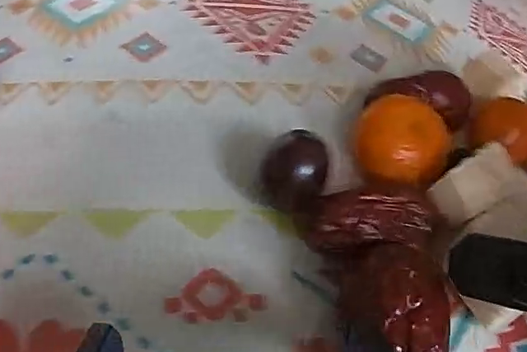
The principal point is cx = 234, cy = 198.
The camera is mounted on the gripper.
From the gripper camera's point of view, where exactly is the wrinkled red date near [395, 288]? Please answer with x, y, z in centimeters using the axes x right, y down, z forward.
(4.3, 2.3, 13.1)
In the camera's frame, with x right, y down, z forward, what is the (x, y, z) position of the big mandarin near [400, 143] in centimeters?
(5.7, -2.0, 16.8)
